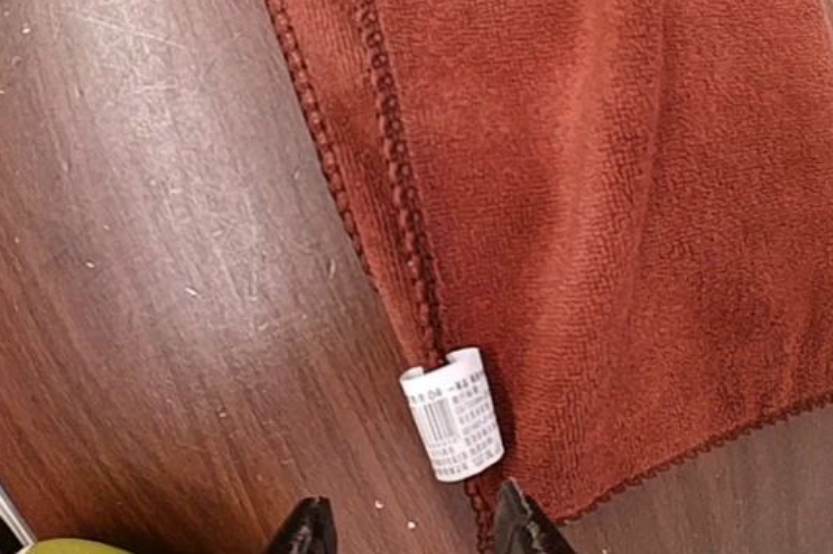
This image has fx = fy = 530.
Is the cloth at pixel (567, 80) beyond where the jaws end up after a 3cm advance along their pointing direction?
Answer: Yep
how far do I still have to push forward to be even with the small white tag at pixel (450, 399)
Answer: 2.8cm
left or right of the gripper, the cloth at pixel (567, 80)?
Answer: Right
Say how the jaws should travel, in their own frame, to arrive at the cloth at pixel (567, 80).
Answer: Right: 3.5cm, then up: 7.5cm, then forward: 5.9cm
